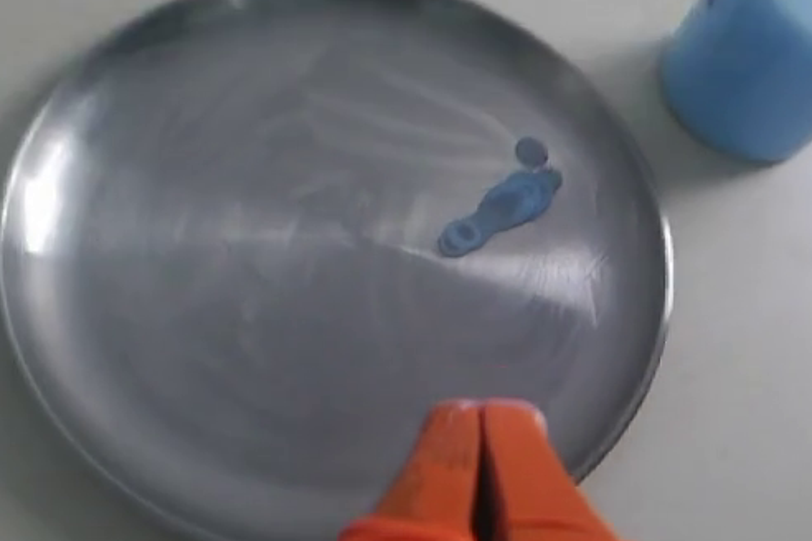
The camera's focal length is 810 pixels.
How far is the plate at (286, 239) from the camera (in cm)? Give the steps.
Real span ≈ 25.8 cm
Edges: (17, 357), (639, 152)
Apparent span = √((639 - 17)² + (357 - 152)²) = 655 px
Distance = focal length × real span / apparent span = 810 × 25.8 / 655 = 31.9 cm
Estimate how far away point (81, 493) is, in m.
0.276
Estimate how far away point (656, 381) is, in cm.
33.5
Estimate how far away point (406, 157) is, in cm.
35.7
